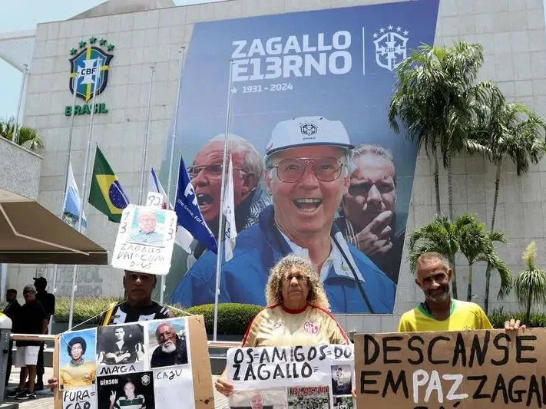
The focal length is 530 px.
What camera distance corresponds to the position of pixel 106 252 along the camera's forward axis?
9.92 meters

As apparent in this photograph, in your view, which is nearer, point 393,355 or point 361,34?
point 393,355

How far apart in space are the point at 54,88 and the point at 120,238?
913 inches

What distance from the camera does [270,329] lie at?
3426 mm

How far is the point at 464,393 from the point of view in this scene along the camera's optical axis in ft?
10.3

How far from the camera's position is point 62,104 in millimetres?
24544

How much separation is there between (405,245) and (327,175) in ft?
12.7

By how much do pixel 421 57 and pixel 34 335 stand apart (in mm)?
14758

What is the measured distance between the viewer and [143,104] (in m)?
23.3

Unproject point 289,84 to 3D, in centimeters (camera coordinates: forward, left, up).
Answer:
(2118, -65, 485)

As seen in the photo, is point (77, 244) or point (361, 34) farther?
point (361, 34)

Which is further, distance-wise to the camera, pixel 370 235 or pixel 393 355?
pixel 370 235

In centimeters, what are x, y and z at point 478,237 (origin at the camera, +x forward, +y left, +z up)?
(1626, -641, -103)

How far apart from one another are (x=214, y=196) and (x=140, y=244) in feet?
55.2

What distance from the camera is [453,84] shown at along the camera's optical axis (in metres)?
17.3

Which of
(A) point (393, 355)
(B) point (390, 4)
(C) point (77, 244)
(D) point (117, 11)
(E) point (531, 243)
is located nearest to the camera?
(A) point (393, 355)

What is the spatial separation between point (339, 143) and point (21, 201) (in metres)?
14.3

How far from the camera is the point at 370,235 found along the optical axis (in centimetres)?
1893

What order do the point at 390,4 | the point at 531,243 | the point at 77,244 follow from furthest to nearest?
1. the point at 390,4
2. the point at 531,243
3. the point at 77,244

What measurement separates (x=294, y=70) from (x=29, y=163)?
51.1 ft

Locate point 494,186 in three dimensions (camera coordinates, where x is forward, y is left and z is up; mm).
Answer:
(19133, -8137, 678)

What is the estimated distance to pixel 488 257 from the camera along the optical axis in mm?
16531

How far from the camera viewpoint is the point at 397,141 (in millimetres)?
19662
